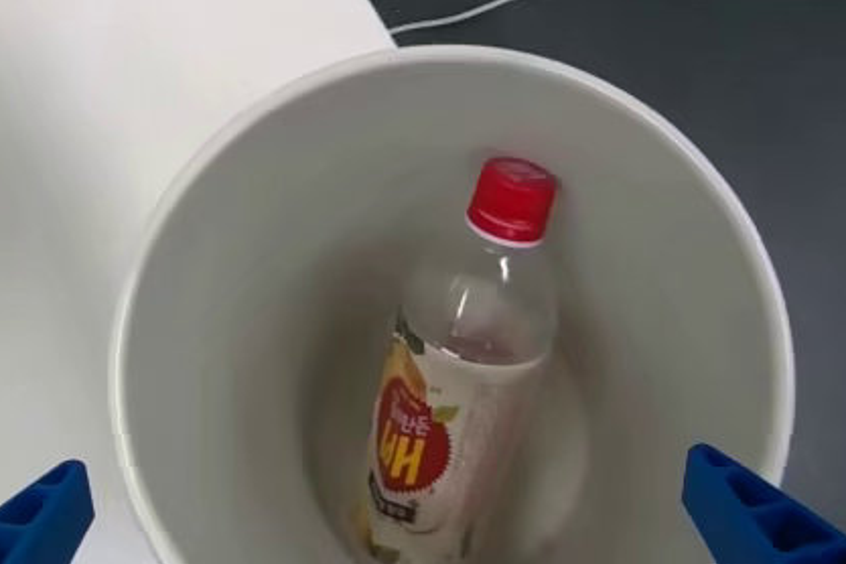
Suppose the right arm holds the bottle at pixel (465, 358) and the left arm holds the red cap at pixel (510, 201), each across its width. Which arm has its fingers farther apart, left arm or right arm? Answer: right arm
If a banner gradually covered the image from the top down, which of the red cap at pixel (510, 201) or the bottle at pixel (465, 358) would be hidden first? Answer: the red cap
